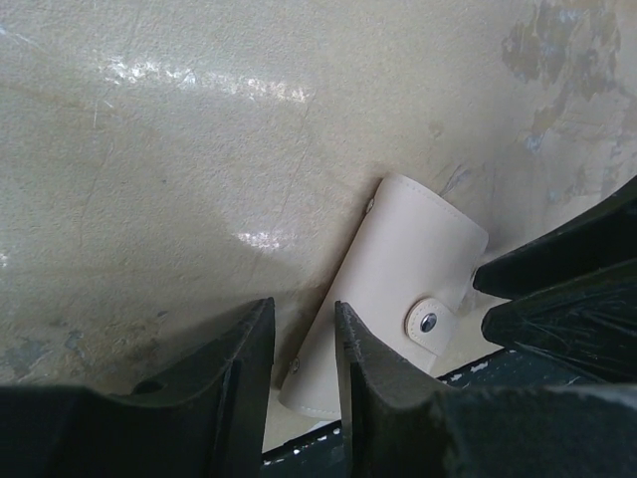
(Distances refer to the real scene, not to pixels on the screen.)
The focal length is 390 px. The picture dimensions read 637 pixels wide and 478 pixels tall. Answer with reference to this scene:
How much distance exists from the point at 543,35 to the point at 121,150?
21.3cm

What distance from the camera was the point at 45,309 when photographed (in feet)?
0.36

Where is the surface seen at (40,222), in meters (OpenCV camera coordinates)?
(-0.076, -0.005, 0.103)

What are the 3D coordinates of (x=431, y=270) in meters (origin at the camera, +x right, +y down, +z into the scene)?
(0.047, 0.013, 0.173)

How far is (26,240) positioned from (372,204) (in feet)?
0.38

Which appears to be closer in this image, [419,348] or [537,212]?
[419,348]

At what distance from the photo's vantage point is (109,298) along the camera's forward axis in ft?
0.39

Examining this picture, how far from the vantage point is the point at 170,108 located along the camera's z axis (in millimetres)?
113

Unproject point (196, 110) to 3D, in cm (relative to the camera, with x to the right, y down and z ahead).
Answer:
(-3.9, -4.0, 11.7)

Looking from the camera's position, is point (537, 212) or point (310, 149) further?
point (537, 212)

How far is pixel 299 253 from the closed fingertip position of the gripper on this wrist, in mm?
21

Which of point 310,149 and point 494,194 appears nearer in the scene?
point 310,149

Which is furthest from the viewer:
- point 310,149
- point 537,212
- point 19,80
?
point 537,212

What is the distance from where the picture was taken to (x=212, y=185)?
4.98 inches

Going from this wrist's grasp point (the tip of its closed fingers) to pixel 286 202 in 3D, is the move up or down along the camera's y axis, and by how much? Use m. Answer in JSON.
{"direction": "up", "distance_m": 0.039}

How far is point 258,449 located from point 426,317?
0.321 feet

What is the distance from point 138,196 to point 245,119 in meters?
0.04

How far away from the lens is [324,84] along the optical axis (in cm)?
13.9

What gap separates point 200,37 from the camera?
11.2 cm

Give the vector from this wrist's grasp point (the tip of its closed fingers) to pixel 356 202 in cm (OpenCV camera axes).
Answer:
(2.1, -4.1, 1.4)

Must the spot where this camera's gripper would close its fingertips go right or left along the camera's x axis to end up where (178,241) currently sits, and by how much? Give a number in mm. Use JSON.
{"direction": "left", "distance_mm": 39}

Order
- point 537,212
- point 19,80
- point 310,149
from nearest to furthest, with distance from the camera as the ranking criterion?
point 19,80
point 310,149
point 537,212

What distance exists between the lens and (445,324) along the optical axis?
18.3 centimetres

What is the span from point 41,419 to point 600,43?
1.020 feet

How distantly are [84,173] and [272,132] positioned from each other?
58mm

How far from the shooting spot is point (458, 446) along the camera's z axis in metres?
0.03

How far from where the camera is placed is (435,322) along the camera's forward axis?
0.18 metres
